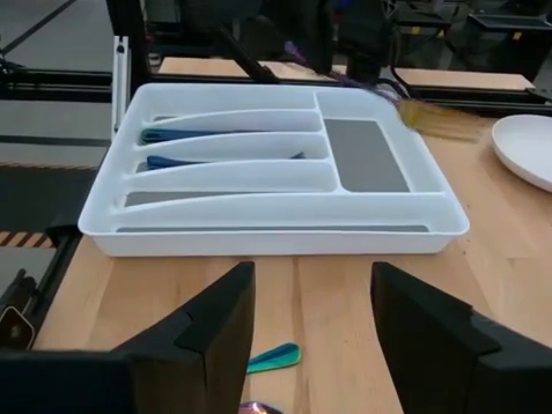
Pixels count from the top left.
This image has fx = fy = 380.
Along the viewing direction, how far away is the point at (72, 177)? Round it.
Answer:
Depth: 170 centimeters.
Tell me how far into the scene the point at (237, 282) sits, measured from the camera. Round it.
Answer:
Somewhere near 9 centimeters.
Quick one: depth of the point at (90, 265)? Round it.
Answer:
I'd say 37 centimeters.
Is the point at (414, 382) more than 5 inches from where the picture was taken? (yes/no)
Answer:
no
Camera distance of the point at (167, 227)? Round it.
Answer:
Roughly 40 centimeters.
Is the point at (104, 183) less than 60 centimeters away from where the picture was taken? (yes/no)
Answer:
yes
